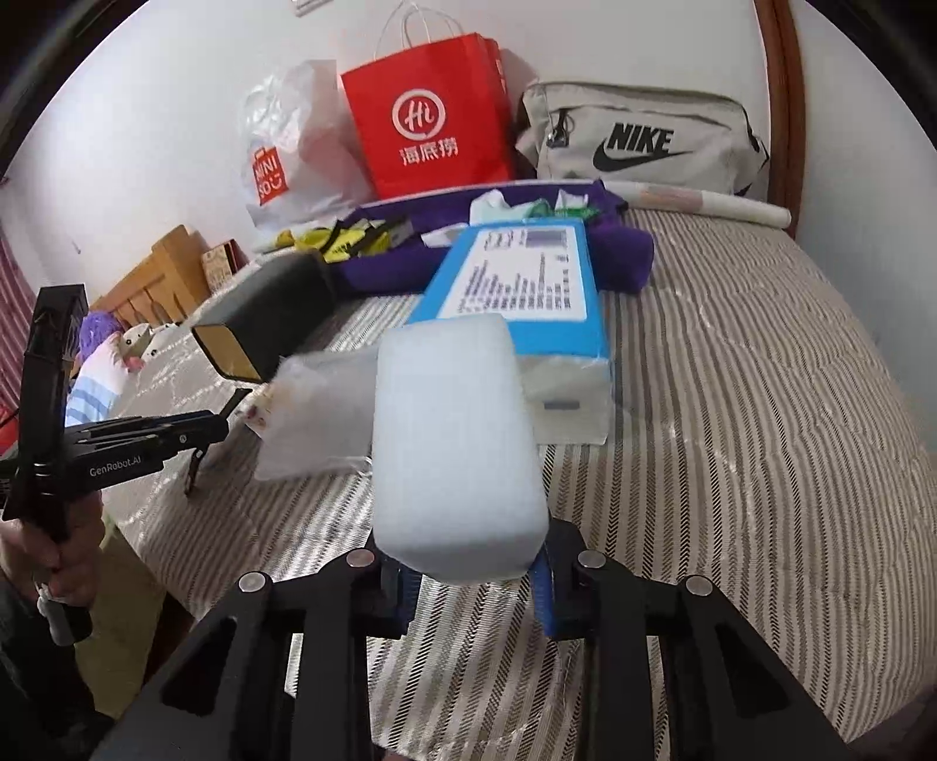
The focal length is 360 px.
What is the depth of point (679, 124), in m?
0.312
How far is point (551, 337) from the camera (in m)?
0.134
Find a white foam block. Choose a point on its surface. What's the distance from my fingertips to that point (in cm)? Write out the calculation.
Where the fingertips would meet: pixel (478, 497), depth ≈ 12.9 cm
White foam block: pixel (460, 503), depth ≈ 6.9 cm
Forward = object depth - fingertip depth = 6.9 - 12.9 = -6.0 cm
Right of the fingertips ≈ -0.4 cm
Down from the fingertips ≈ -1.6 cm
Distance = sqrt(forward^2 + right^2 + down^2) = sqrt((-6.0)^2 + (-0.4)^2 + (-1.6)^2) = 6.2 cm
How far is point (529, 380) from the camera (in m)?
0.139
